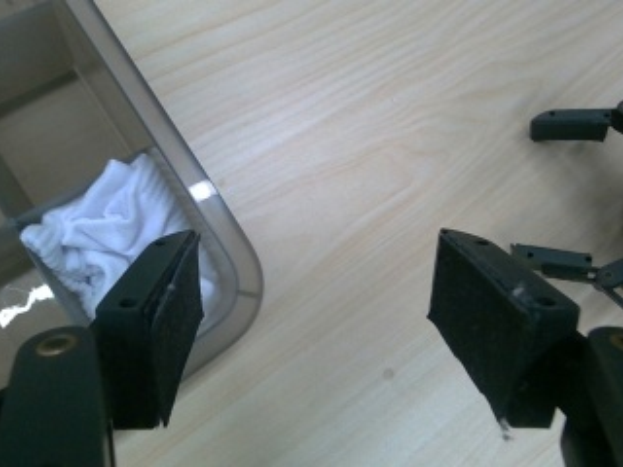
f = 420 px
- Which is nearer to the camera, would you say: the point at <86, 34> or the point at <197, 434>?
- The nearer one is the point at <86, 34>.
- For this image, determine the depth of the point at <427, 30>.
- It's 27.9cm away.
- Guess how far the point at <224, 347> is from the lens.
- Close to 13.7cm.
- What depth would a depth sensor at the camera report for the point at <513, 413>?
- About 7.8cm from the camera.
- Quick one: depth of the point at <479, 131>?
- 27.9cm or so.
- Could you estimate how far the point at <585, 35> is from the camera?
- The camera is 31.9cm from the point at <585, 35>.
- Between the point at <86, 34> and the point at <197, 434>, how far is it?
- Roughly 18.3cm.
